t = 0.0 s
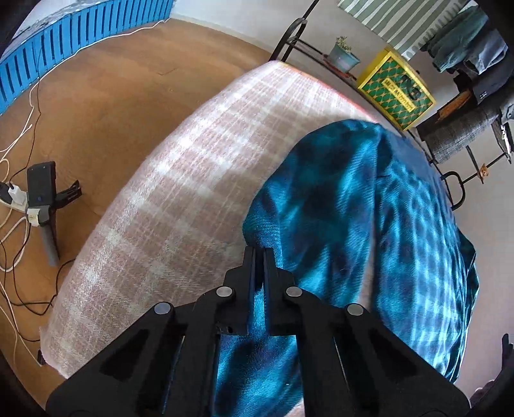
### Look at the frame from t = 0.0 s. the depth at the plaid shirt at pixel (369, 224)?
~0.168 metres.

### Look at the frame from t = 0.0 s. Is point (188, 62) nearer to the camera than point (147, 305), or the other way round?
Point (147, 305).

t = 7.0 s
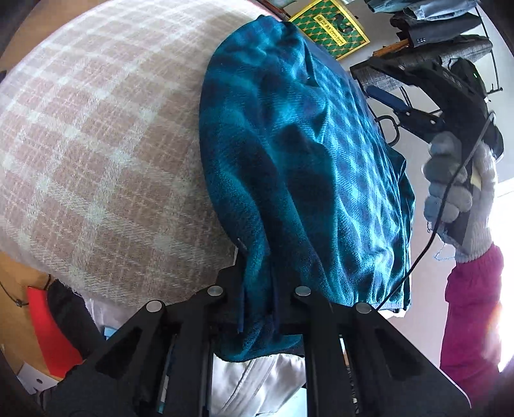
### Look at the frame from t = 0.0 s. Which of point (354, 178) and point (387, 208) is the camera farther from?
Point (387, 208).

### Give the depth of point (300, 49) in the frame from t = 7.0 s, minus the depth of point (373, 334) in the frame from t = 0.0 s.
0.171 metres.

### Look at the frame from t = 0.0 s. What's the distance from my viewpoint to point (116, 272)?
~0.102 metres.

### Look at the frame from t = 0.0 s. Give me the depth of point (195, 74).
~0.648 metres.

